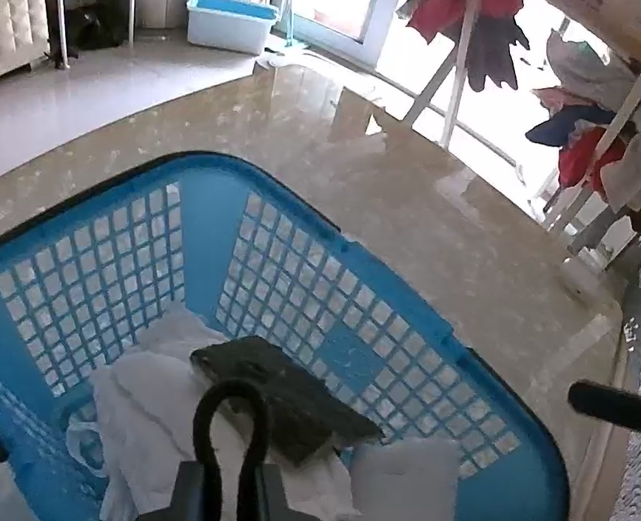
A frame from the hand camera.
Q1. What distance is the surface at <152, 355> from the camera at?
A1. About 19.9 centimetres.

Q2. What distance is the surface at <109, 465> from the camera at?
A2. About 17.9 centimetres.

Q3. What distance is the surface at <49, 0> from the camera at?
A3. About 114.5 centimetres.

Q4. What distance is the surface at <462, 447> from the camera at?
A4. About 20.3 centimetres.

